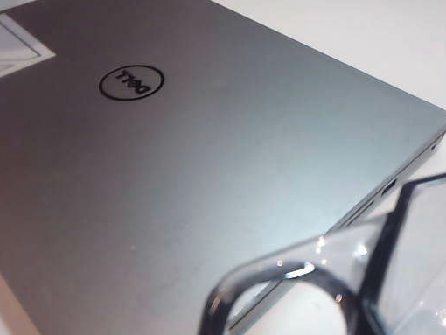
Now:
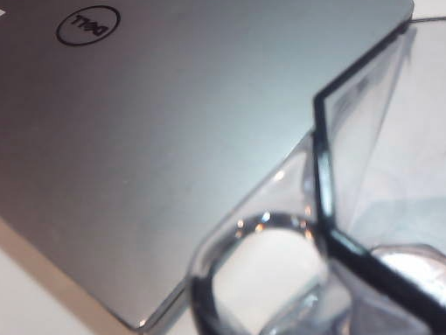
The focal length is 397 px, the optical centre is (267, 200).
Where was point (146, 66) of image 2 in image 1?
[180, 131]
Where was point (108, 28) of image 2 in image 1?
[150, 88]
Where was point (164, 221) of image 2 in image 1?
[165, 302]
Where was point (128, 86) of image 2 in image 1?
[158, 148]
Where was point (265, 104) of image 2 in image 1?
[292, 192]
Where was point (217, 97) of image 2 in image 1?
[244, 176]
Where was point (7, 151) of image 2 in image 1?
[21, 194]
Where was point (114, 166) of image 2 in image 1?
[126, 230]
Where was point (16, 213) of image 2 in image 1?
[12, 263]
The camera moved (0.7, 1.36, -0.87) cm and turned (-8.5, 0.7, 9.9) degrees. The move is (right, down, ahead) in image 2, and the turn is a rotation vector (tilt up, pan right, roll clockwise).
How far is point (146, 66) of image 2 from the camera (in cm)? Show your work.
In image 1: (180, 131)
Lens distortion: small
With the camera's turn undone = (180, 131) rotated by (8.5, -0.7, -9.9) degrees = (156, 86)
Shift in y = 86 - 66 = 20 px
Pixels from centre = 86 - 200 = -114 px
Depth = (focal length · move down - pixels from centre · move ahead) / shift = (397 · 1.36 - (-114) · (-0.87)) / 20 = (539.92 - 99.18) / 20 = 440.74 / 20 = 22.0 cm
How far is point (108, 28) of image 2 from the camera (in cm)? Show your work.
In image 1: (150, 88)
Lens distortion: small
With the camera's turn undone = (150, 88) rotated by (8.5, -0.7, -9.9) degrees = (115, 45)
Shift in y = 45 - 28 = 17 px
Pixels from centre = 45 - 200 = -155 px
Depth = (focal length · move down - pixels from centre · move ahead) / shift = (397 · 1.36 - (-155) · (-0.87)) / 17 = (539.92 - 134.85) / 17 = 405.07 / 17 = 23.8 cm
